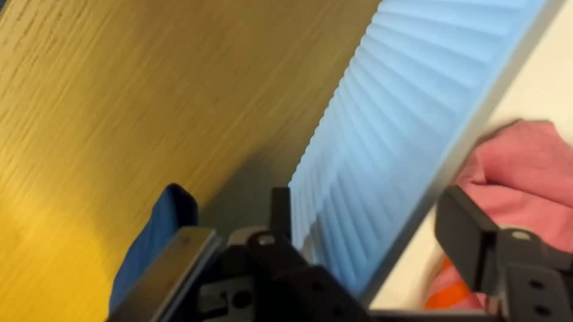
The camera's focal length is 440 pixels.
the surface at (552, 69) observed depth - 24.7 centimetres
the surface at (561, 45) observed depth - 24.2 centimetres
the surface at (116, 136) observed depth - 26.8 centimetres
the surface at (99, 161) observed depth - 27.4 centimetres
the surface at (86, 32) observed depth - 24.6 centimetres
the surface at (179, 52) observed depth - 25.1 centimetres
